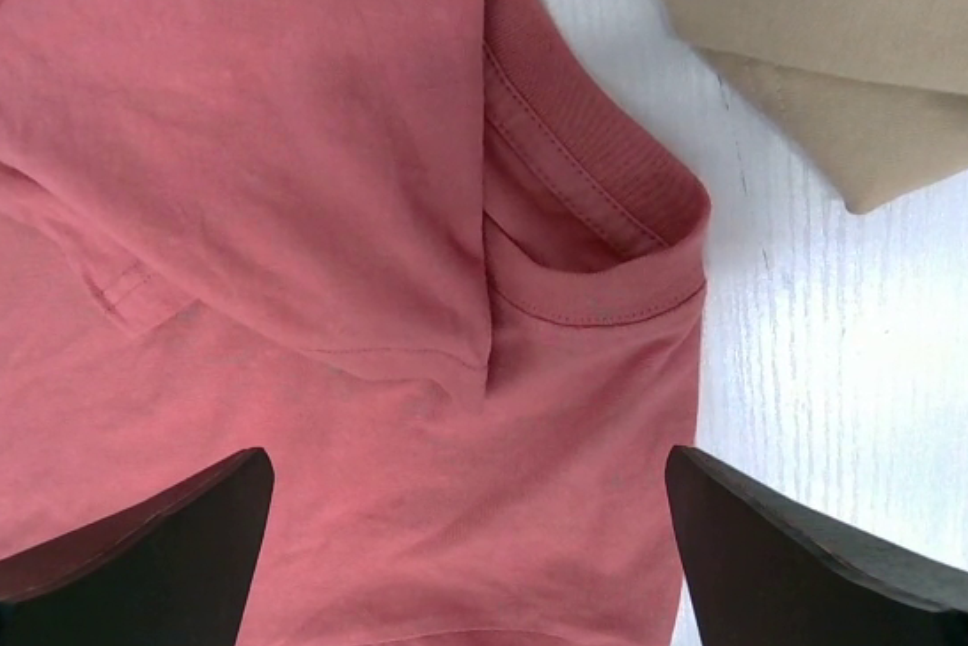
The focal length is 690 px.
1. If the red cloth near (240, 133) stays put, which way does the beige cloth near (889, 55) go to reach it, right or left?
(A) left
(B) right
A
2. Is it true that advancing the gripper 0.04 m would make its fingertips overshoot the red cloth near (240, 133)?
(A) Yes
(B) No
B
